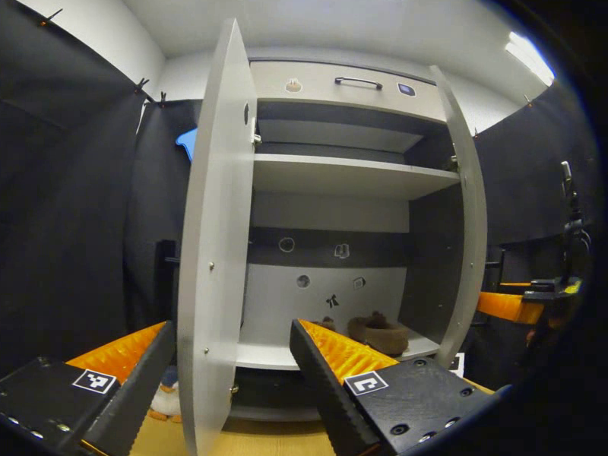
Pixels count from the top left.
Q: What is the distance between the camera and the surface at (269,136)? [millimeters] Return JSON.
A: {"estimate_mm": 634}
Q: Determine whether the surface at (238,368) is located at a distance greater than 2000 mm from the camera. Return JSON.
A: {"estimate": false}
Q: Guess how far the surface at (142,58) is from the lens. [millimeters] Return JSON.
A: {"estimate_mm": 981}
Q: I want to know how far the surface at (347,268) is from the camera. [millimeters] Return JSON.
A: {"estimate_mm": 677}
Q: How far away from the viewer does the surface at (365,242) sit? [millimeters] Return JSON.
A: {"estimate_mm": 691}
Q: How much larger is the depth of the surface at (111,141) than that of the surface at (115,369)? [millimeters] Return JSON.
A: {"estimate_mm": 539}
